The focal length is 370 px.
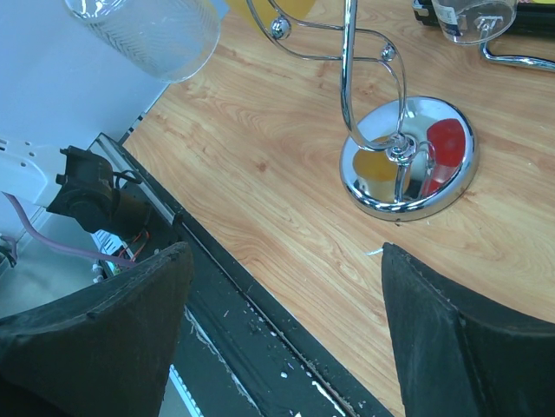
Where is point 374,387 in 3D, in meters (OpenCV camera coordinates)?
(0.087, 0.161, 0.329)

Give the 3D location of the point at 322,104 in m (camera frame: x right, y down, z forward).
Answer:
(0.062, -0.141, 0.504)

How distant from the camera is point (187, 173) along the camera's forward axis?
595 mm

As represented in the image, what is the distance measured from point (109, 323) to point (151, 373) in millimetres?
32

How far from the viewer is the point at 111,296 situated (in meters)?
0.093

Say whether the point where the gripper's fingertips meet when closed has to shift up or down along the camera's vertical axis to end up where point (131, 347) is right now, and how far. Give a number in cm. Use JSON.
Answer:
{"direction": "down", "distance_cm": 1.9}

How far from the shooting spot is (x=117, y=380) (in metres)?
0.092

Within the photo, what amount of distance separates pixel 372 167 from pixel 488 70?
0.549 feet

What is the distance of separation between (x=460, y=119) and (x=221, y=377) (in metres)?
0.374

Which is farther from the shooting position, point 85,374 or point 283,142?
point 283,142

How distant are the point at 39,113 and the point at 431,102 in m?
0.701

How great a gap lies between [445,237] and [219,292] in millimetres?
270

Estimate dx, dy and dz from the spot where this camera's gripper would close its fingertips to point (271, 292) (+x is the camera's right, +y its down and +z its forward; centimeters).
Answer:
(-0.8, 7.8, 27.6)

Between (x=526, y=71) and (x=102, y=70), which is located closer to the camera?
(x=526, y=71)

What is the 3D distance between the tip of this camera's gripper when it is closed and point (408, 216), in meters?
0.252

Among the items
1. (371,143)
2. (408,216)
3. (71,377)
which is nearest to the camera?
(71,377)

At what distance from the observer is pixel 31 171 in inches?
17.41

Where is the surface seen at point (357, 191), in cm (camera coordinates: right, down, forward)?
(8.7, -1.8, 39.9)

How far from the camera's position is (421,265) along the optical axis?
112 millimetres

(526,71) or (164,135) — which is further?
(164,135)

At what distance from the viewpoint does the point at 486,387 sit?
61 millimetres

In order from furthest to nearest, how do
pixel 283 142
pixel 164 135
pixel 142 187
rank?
1. pixel 164 135
2. pixel 142 187
3. pixel 283 142

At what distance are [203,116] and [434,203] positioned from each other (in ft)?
1.395

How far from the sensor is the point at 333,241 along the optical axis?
41.1 cm

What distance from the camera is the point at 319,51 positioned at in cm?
55.2

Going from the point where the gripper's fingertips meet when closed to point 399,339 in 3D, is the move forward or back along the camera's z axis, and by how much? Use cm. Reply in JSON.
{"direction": "back", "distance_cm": 3.4}

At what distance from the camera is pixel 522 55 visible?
0.375 meters
